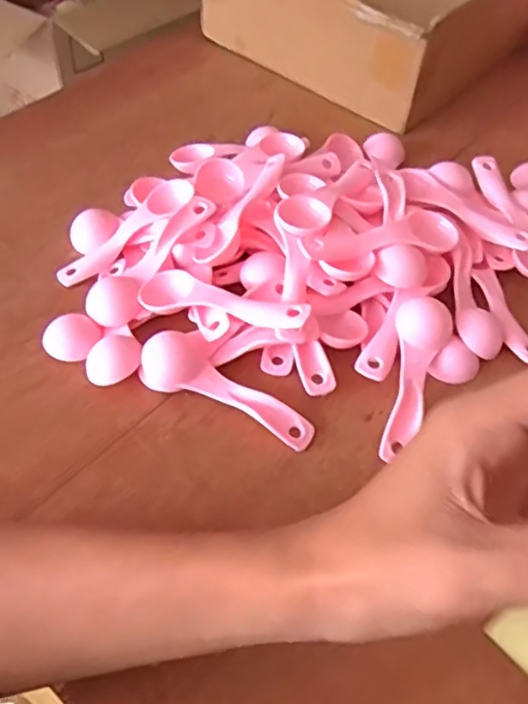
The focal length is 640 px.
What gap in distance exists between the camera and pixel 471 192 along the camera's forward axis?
0.483m

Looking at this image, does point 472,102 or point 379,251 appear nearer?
point 379,251

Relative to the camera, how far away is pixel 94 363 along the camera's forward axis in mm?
386

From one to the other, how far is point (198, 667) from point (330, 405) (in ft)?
0.529

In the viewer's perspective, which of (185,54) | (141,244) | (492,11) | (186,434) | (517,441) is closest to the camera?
(517,441)

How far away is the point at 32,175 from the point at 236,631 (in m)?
0.425

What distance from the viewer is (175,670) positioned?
287 mm

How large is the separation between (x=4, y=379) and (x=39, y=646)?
18.5 centimetres

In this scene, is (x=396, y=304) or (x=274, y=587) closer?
(x=274, y=587)

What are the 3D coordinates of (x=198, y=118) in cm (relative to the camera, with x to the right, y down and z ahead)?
(-6.1, -21.9, 60.1)

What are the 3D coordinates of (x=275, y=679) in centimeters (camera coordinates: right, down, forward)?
(0.5, 14.6, 28.6)

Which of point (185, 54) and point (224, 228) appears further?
point (185, 54)

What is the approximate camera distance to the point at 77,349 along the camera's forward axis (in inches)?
15.93

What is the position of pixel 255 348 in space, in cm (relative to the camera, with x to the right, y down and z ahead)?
(-0.5, -0.2, 39.7)

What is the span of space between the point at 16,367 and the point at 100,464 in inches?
3.54

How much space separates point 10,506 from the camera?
1.125 feet

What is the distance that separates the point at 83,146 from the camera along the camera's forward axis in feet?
1.825

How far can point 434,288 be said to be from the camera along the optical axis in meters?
0.422

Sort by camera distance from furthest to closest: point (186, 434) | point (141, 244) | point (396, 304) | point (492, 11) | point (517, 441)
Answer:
point (492, 11), point (141, 244), point (396, 304), point (186, 434), point (517, 441)

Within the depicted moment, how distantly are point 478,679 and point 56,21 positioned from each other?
6.185 feet

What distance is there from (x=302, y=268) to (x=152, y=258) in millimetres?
102

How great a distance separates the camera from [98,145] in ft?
1.831

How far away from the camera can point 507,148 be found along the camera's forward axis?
577 millimetres
